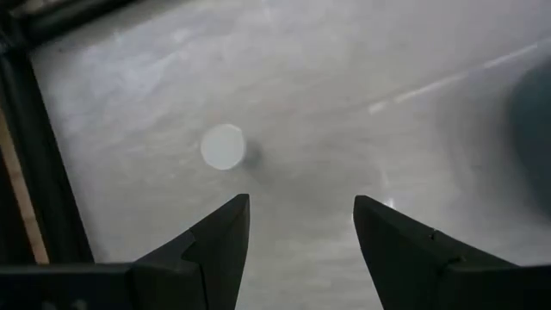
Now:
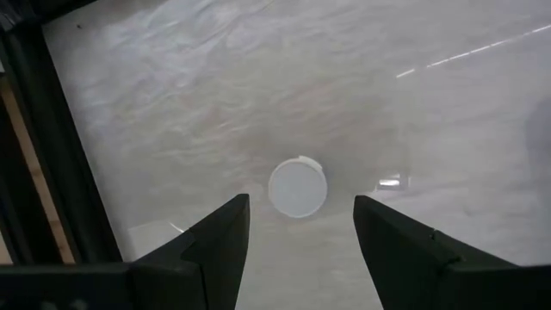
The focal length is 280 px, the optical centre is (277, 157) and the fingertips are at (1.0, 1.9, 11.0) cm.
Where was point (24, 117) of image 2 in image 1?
[10, 130]
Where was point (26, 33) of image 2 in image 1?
[15, 56]
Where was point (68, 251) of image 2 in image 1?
[41, 246]
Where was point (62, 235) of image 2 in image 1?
[36, 231]
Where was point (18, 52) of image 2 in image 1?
[8, 73]
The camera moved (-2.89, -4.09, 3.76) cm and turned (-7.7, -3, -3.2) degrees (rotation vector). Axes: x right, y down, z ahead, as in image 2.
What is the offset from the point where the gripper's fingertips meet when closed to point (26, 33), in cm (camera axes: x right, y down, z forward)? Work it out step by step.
Match in image 1: (15, 56)
Lens distortion: small
Corrected for the turn = (15, 56) rotated by (7.7, 3, 3.2) degrees = (33, 2)
Disparity in y = 2 - 33 = -31 px
Pixels from centre = 2 - 157 = -155 px
Depth = (focal length × move down - pixels from centre × move ahead) / disparity = (280 × (-4.09) - (-155) × 3.76) / (-31) = (-1145.2 - (-582.8)) / (-31) = -562.4 / (-31) = 18.1 cm
Right of the camera ≈ -16.5 cm
Down from the camera ≈ -8.1 cm
From the fingertips = (right, down, depth) - fingertips = (-16.5, -8.1, 18.1) - (1.0, 1.9, 11.0) = (-17.5, -10.0, 7.1) cm
Between the fingers? no
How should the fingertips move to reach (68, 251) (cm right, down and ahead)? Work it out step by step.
Match in image 1: (41, 246)
Lens distortion: small
Corrected for the turn = (41, 246) rotated by (7.7, 3, 3.2) degrees = (68, 191)
Disparity in y = 191 - 251 = -60 px
Pixels from centre = 191 - 157 = 34 px
Depth = (focal length × move down - pixels from centre × move ahead) / disparity = (280 × (-4.09) - 34 × 3.76) / (-60) = (-1145.2 - 127.84) / (-60) = -1273.04 / (-60) = 21.2 cm
Right of the camera ≈ -16.1 cm
Down from the camera ≈ 7.2 cm
From the fingertips = (right, down, depth) - fingertips = (-16.1, 7.2, 21.2) - (1.0, 1.9, 11.0) = (-17.1, 5.3, 10.2) cm
Between the fingers? no
